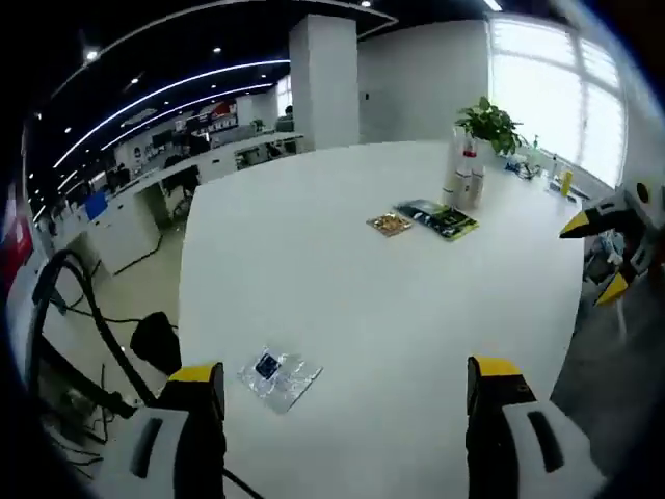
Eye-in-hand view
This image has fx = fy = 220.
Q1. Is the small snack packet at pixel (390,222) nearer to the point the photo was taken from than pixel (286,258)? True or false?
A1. false

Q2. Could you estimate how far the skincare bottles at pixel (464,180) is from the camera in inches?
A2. 15.1 inches

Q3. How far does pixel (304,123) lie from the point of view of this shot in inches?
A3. 91.3 inches

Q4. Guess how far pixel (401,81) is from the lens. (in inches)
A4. 85.6 inches

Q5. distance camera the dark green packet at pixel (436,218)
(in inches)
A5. 15.1 inches

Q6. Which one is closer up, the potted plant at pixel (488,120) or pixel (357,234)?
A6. pixel (357,234)

